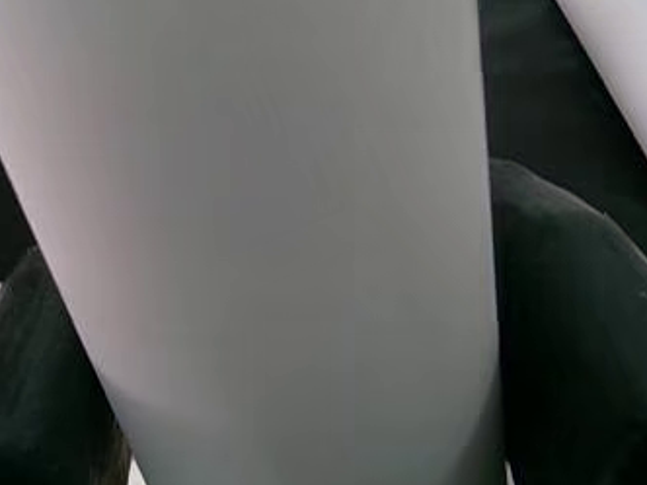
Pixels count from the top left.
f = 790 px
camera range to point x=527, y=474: 2.8 in
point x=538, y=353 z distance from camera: 2.7 in
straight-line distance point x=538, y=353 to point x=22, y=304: 1.7 in
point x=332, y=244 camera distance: 2.1 in
